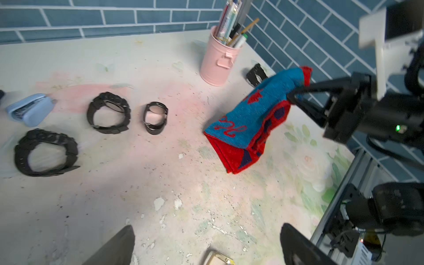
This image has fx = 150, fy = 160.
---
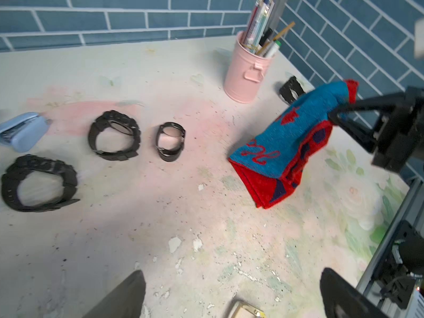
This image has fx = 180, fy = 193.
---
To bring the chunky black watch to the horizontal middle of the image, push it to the right.
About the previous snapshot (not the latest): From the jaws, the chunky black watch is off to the left as seen in the photo.
